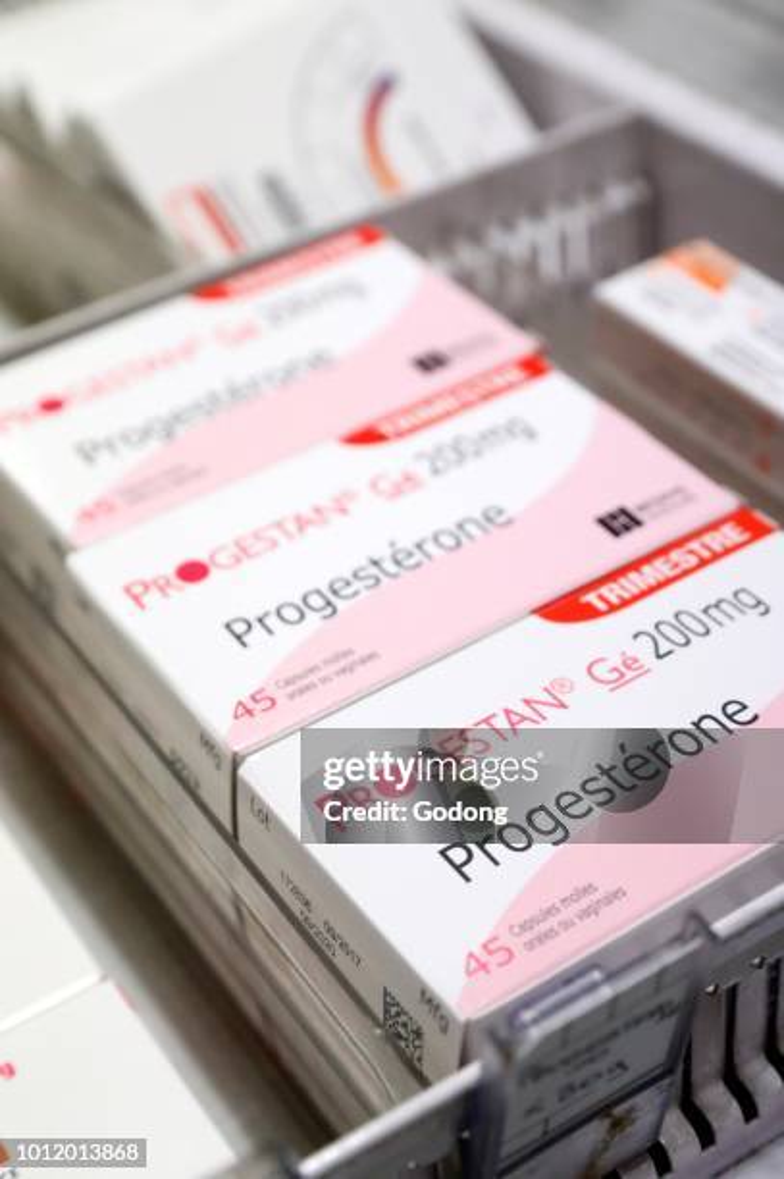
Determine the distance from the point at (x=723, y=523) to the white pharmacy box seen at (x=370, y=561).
Just about 69 mm.
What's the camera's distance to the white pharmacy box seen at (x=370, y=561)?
The white pharmacy box seen at (x=370, y=561) sits about 484 mm away.
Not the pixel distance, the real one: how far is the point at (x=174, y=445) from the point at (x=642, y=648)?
~113 mm
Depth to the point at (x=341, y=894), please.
That's 426 mm.
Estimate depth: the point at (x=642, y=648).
462 mm, roughly.
